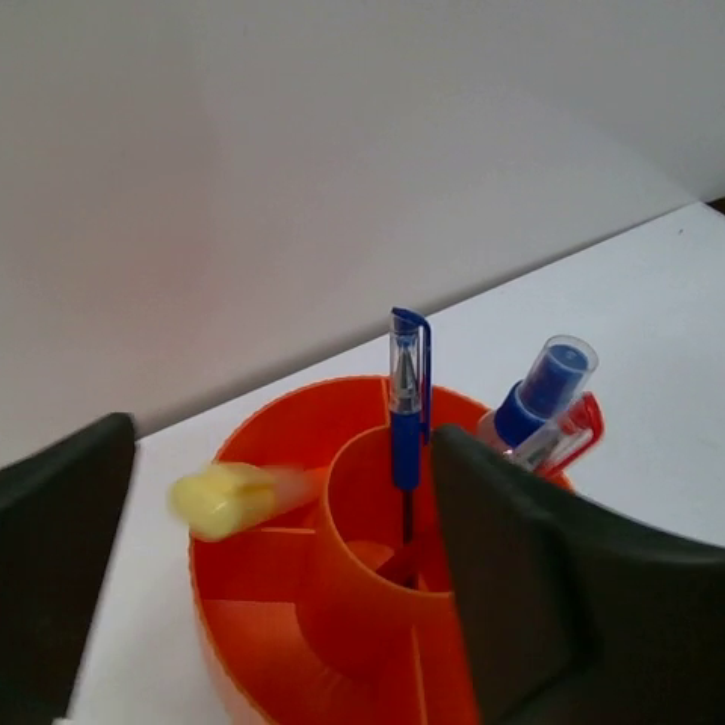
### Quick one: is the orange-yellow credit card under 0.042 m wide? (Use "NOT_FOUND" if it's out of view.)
NOT_FOUND

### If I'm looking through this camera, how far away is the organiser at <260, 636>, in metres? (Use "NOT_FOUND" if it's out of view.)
0.232

